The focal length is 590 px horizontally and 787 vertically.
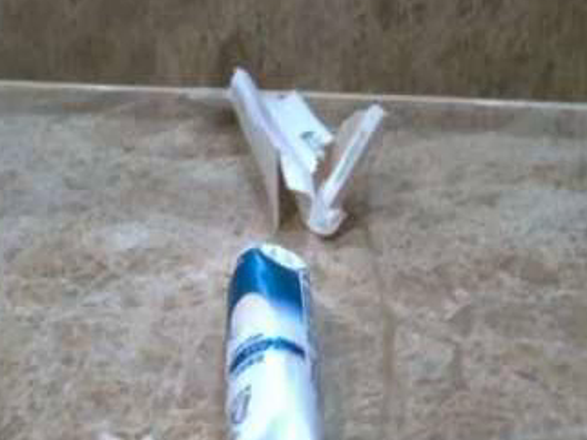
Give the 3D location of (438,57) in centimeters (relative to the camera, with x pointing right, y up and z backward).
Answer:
(11.1, 9.2, -46.4)

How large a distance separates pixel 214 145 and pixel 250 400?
25.3 centimetres

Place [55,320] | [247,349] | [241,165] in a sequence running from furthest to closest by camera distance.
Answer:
[241,165], [55,320], [247,349]

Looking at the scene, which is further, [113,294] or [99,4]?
[99,4]

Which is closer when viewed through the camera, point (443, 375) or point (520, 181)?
point (443, 375)

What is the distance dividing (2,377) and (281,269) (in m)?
0.140

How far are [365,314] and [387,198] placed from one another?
96mm

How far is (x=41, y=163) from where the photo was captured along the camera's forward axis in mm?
441

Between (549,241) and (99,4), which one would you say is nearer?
(549,241)

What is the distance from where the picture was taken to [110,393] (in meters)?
0.265

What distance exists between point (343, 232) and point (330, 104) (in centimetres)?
15.4

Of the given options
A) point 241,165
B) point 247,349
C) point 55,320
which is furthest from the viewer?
point 241,165

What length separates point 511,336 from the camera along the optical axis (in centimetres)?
27.6

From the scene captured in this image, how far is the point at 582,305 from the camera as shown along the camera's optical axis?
29.0 centimetres

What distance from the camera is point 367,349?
0.277 m

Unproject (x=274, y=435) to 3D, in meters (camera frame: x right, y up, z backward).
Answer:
(-0.007, -0.056, -0.201)

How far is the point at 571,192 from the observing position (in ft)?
1.200

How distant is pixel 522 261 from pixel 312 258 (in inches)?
4.47

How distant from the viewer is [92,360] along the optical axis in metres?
0.283

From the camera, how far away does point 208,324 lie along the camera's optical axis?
0.298 metres

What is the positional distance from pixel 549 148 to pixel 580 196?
0.163ft

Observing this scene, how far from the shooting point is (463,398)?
0.250 meters

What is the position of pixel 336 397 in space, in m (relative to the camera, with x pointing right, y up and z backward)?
(0.019, -0.058, -0.256)
